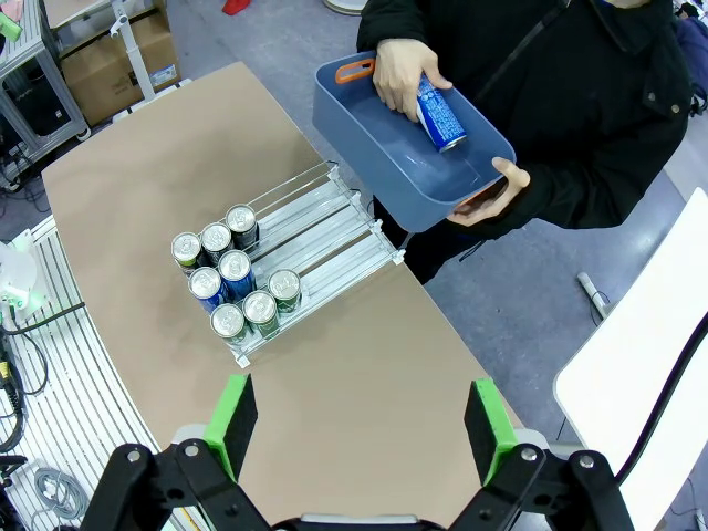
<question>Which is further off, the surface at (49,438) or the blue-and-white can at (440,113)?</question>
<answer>The surface at (49,438)</answer>
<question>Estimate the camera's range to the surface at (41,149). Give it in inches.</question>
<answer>59.6 inches</answer>
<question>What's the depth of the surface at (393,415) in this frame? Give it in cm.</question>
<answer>70.6 centimeters</answer>
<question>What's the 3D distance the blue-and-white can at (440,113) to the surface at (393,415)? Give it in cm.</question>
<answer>53.0 centimeters</answer>
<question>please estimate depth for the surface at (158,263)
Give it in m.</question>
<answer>0.731 meters</answer>
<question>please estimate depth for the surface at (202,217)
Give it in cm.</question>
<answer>77.4 centimeters</answer>
